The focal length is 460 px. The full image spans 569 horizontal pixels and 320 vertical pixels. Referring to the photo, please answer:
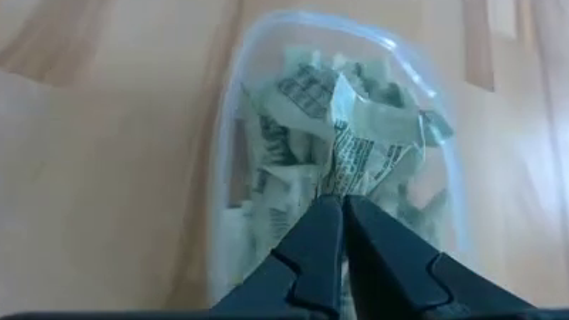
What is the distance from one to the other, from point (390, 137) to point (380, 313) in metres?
0.10

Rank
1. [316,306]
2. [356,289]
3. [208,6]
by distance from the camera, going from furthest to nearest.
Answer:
[208,6]
[356,289]
[316,306]

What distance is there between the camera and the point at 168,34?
0.21 metres

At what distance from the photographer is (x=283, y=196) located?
0.16 m

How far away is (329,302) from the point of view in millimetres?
62

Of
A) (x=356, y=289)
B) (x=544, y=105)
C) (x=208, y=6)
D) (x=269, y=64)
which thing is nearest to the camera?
(x=356, y=289)

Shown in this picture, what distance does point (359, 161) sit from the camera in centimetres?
16.2

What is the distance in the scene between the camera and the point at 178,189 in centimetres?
19.2

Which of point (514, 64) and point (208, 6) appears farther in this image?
point (514, 64)

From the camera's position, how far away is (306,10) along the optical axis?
249mm

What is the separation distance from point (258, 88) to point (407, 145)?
6.0cm

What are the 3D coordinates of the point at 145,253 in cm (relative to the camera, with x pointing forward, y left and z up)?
(17.9, 5.2, -3.5)

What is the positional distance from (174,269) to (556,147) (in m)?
0.24

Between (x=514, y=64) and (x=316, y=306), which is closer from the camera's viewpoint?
(x=316, y=306)

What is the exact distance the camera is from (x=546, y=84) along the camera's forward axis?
301 millimetres

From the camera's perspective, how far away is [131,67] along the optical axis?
7.98 inches

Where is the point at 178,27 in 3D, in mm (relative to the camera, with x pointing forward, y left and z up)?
(218, 49, 62)

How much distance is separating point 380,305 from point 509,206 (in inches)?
8.19

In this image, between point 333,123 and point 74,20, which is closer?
point 333,123

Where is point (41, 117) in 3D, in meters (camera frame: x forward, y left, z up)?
(0.183, 0.094, 0.017)

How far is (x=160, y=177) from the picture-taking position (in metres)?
0.19

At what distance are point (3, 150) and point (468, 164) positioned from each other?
21.9cm

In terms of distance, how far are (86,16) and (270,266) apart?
17.6 centimetres
